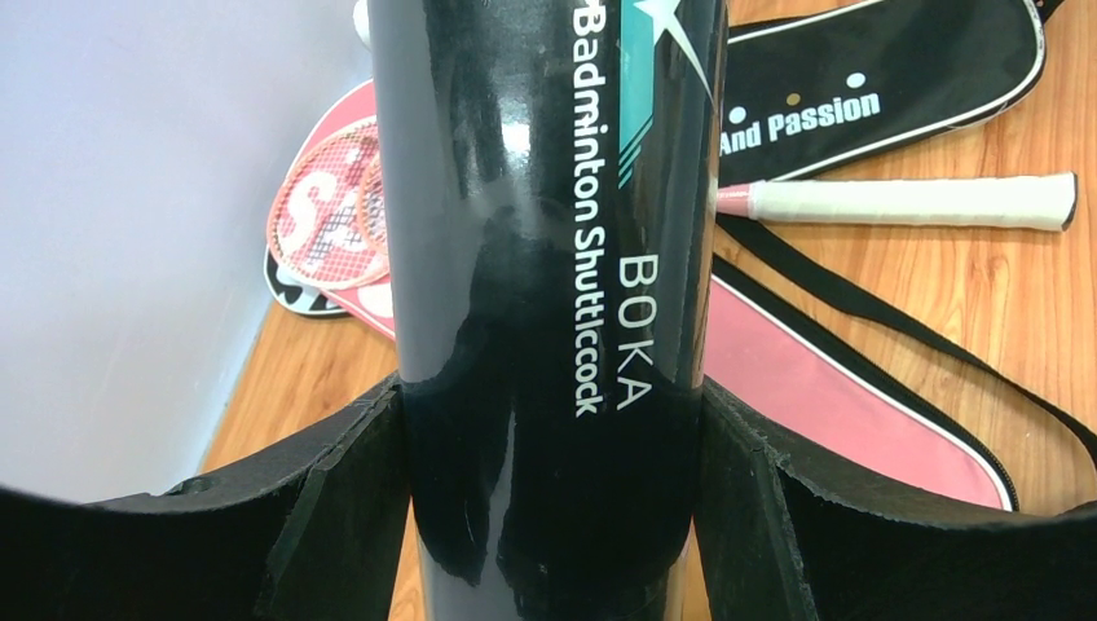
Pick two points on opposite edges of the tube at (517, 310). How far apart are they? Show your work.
Real size ≈ 6.0 cm
Edges: (395, 310), (705, 310)
Apparent size = 705 − 395 = 310 px
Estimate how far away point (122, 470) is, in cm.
54.6
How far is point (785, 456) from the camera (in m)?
0.091
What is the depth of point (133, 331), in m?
0.543
